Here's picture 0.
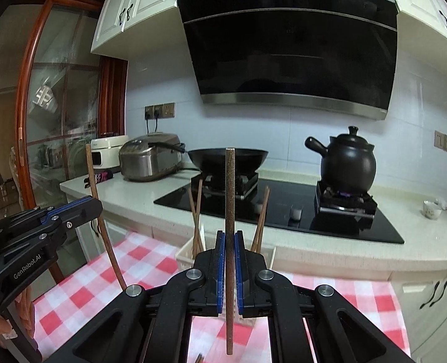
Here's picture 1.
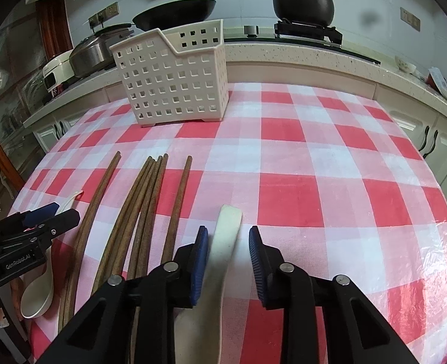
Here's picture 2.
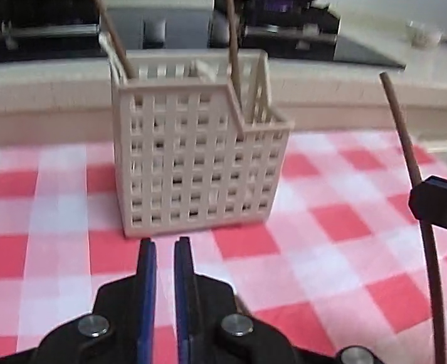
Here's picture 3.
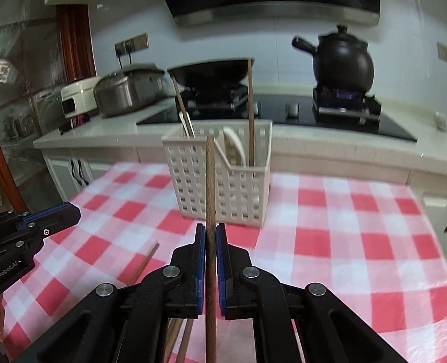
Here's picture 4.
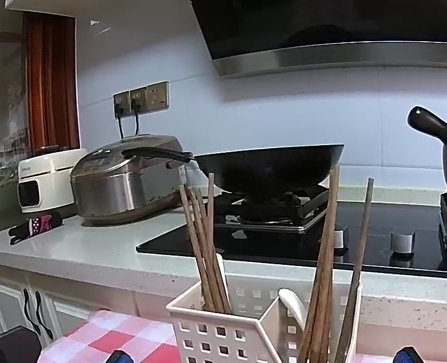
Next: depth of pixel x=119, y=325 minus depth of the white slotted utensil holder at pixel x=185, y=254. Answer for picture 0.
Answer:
Around -260 millimetres.
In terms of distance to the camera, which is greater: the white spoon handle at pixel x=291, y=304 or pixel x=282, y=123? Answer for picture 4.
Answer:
Pixel x=282, y=123.
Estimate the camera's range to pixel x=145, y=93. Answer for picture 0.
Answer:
Around 1143 millimetres.
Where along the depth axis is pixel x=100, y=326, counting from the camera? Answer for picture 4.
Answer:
Around 545 millimetres.
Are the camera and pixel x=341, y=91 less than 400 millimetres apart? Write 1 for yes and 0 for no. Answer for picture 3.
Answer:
0
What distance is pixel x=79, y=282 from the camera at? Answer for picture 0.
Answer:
Around 332 millimetres.
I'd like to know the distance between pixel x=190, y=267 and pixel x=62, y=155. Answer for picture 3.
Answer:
Around 979 millimetres.
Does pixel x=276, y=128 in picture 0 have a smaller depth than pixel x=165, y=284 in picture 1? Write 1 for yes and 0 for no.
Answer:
0
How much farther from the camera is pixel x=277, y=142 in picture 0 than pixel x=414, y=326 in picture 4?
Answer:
578 millimetres.
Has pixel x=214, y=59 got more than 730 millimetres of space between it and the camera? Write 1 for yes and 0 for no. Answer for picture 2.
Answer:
0
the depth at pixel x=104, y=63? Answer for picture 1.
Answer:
Around 565 millimetres.
